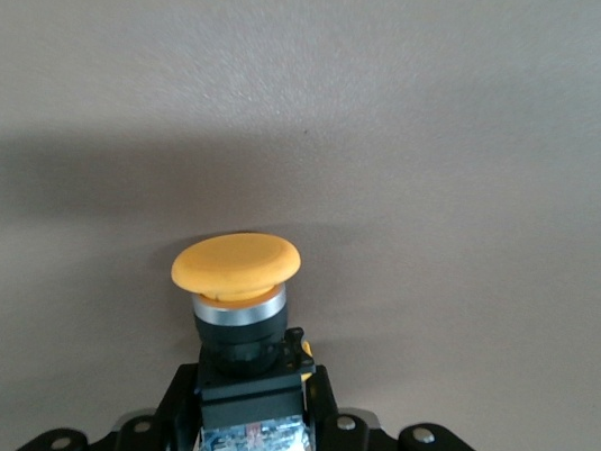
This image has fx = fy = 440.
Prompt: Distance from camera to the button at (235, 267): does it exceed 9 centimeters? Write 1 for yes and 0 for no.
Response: 1

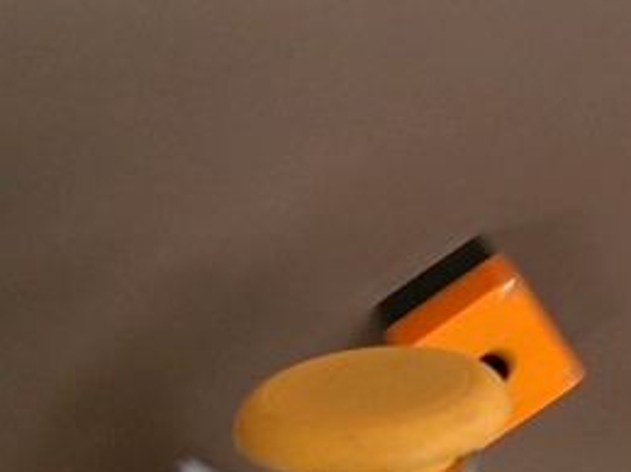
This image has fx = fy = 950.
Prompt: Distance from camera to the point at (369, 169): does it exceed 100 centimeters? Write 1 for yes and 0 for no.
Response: 0

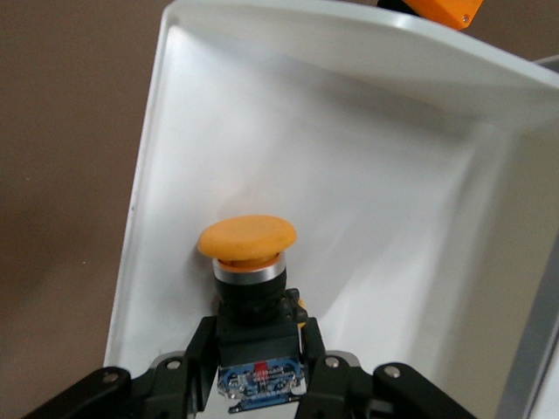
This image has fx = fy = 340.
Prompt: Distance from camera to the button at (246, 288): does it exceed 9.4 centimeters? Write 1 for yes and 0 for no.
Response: 1

